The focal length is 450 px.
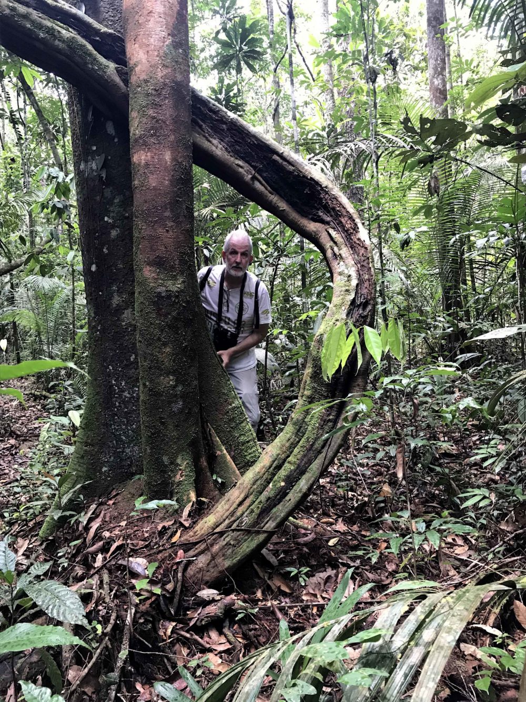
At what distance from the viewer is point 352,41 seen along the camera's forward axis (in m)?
7.28

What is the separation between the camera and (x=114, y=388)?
2.78 m

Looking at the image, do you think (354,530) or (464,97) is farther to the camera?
(464,97)

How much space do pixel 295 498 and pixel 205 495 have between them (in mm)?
630

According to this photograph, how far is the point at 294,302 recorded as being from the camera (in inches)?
205

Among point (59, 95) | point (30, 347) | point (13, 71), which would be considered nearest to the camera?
point (13, 71)

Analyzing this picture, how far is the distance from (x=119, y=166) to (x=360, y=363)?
2.22 m

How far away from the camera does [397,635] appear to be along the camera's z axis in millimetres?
1039

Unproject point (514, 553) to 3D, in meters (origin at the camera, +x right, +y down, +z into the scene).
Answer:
(1.11, 0.89, 1.98)

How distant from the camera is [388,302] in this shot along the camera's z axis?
4184 mm

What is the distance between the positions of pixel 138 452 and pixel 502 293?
14.0 ft

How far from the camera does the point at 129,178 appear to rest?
282cm

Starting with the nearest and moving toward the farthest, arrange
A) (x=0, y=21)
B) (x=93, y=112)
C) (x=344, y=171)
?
(x=0, y=21)
(x=93, y=112)
(x=344, y=171)

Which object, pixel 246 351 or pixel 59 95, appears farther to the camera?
pixel 59 95

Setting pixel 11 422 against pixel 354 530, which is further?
pixel 11 422

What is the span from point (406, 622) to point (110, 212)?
104 inches

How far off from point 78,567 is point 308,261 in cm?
393

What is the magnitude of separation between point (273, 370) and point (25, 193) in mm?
5210

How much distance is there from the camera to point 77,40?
8.29ft

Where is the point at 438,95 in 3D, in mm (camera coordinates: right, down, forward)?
(3038, -4428, 7754)

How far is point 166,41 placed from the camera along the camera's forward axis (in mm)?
2551

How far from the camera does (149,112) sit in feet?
8.14

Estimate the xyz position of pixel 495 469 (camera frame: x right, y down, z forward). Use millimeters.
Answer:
(1032, 525, 1984)
